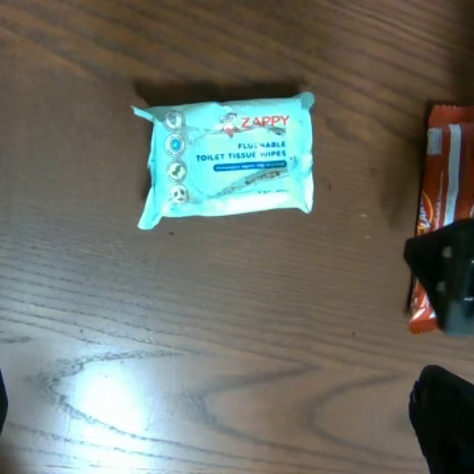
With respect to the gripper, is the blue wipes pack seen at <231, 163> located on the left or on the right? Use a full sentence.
Compared with the jaws, the blue wipes pack seen at <231, 163> is off to the right.
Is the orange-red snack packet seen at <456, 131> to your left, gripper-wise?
nope
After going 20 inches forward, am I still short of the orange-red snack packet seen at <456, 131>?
nope
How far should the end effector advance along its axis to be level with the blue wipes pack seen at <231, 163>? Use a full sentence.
Ignoring sideways offset, the blue wipes pack seen at <231, 163> is ahead of the fingertips along the approach axis by 0.197 meters.
